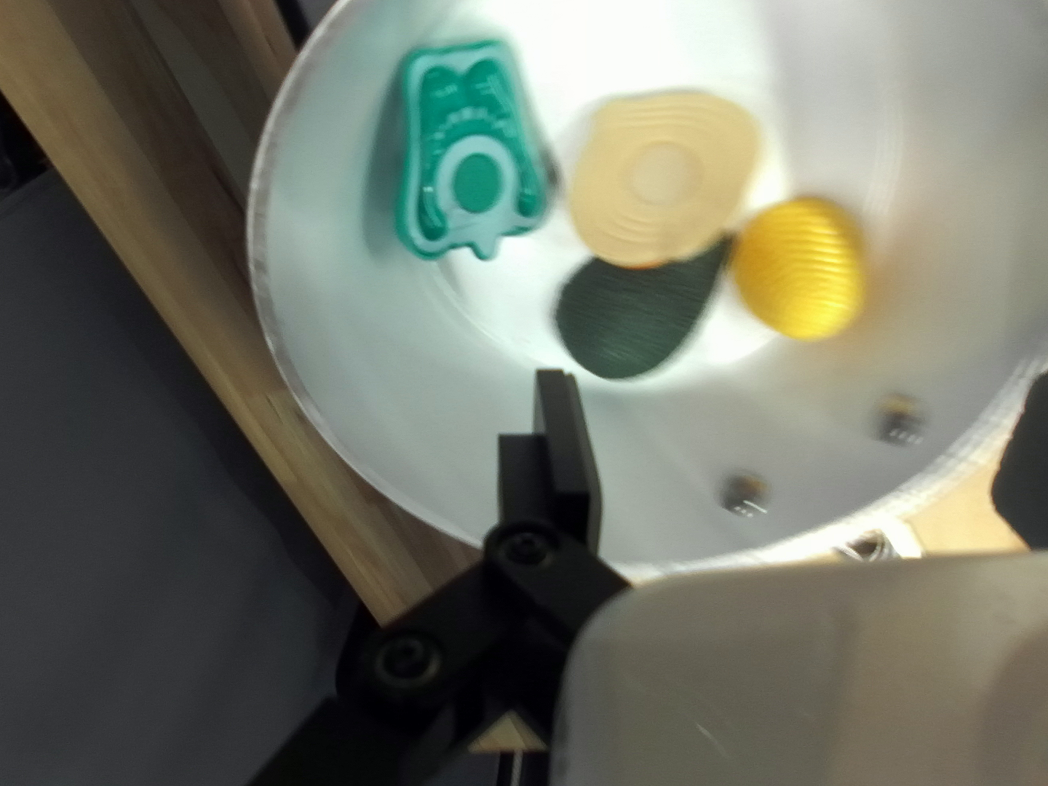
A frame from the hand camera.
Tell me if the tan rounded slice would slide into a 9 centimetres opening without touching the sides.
yes

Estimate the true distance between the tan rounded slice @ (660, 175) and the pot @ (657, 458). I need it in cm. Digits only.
9.3

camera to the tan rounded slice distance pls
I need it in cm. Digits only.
23.6

